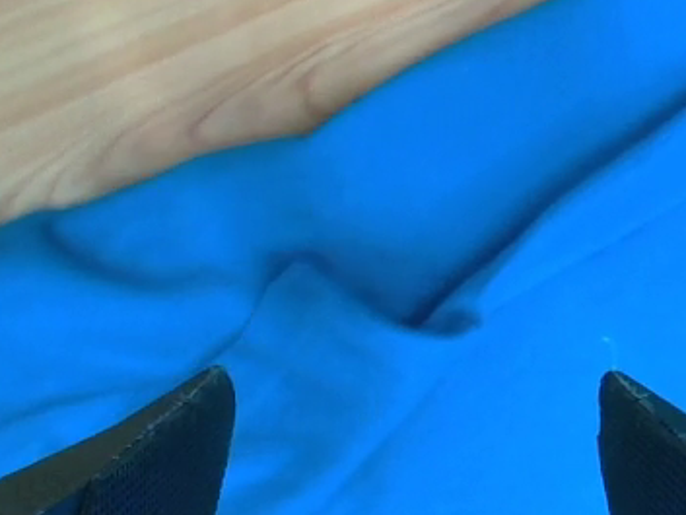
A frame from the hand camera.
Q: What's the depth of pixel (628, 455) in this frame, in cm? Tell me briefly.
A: Pixel (628, 455) has a depth from the camera of 12.0 cm.
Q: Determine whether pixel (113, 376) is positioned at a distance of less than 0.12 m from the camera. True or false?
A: False
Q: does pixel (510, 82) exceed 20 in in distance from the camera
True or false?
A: False
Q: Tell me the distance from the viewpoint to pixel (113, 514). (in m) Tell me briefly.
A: Pixel (113, 514) appears at a camera distance of 0.092 m.
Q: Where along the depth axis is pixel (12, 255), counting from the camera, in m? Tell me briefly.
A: The camera is separated from pixel (12, 255) by 0.266 m.
